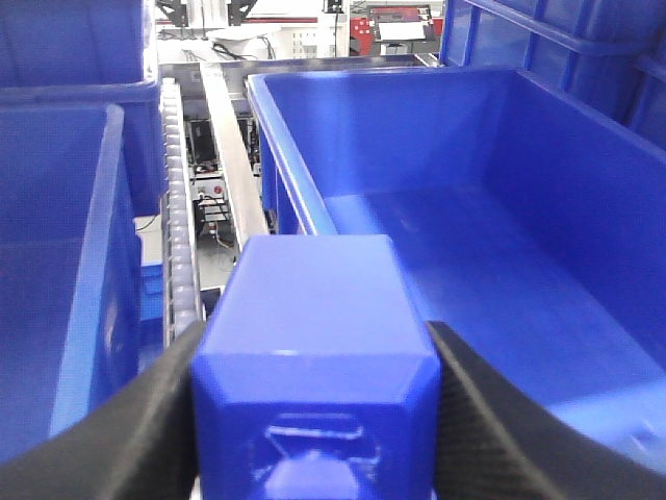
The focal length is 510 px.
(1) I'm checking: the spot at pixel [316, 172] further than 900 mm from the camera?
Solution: no
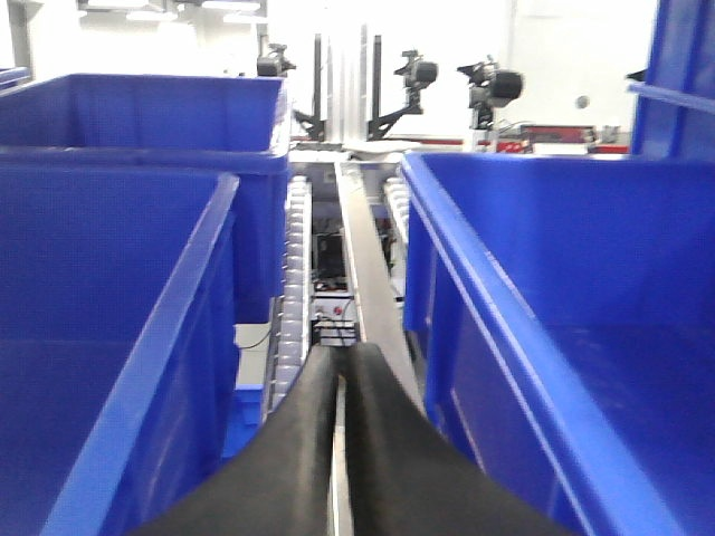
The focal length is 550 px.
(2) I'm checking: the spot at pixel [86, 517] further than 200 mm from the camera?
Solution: no
